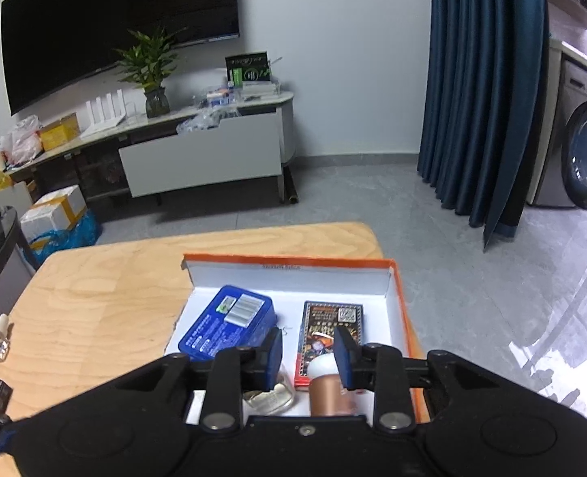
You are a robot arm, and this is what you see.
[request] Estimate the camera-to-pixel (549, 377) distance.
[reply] 52.2 cm
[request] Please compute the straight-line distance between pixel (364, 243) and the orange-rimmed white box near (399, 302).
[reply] 15.3 cm
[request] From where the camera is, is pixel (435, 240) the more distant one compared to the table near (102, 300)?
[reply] Yes
